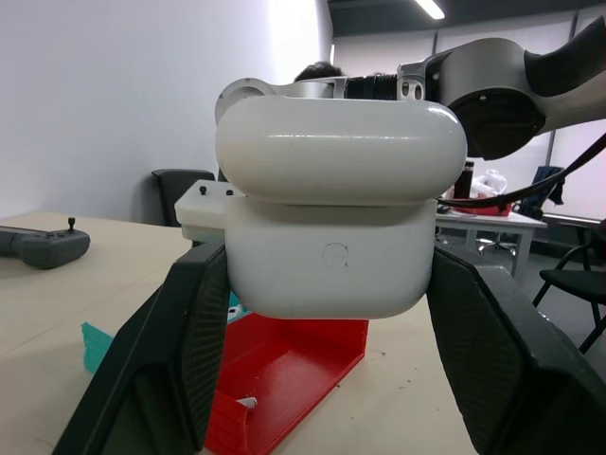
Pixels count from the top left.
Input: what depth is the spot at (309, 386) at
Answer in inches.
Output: 11.1in.
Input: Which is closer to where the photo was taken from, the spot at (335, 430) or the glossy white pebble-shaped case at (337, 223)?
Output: The glossy white pebble-shaped case at (337, 223).
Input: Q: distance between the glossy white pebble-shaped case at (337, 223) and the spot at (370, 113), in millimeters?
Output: 25mm.
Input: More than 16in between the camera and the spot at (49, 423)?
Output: No.
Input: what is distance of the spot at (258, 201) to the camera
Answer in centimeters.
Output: 8.6cm.
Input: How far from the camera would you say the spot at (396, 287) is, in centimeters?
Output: 8.7cm.
